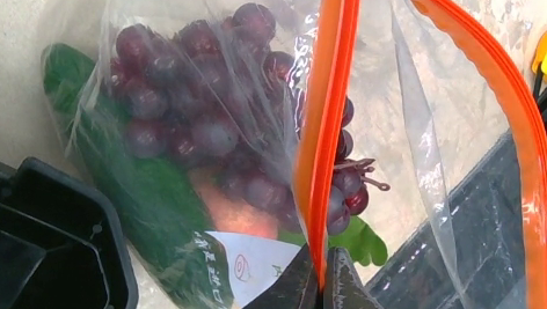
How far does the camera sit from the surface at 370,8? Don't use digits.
Fourteen inches
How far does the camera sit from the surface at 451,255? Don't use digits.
Seventeen inches
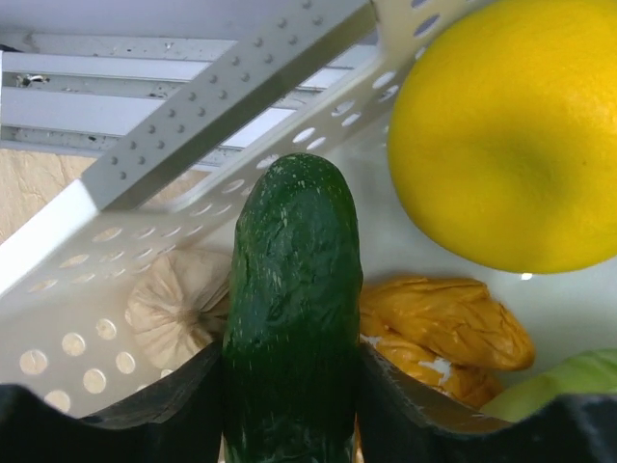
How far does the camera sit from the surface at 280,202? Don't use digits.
Five inches
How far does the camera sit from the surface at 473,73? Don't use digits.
Four inches
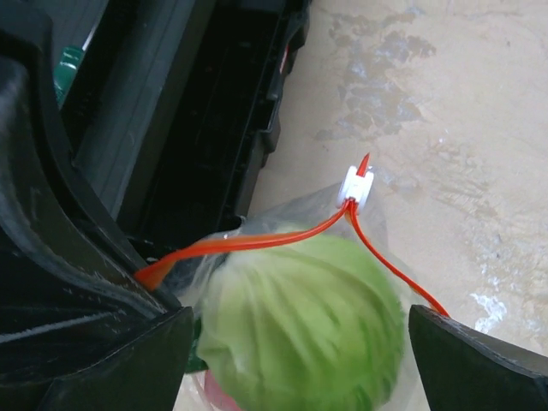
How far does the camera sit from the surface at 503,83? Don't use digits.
Fifteen inches
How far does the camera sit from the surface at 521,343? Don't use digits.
Twelve inches
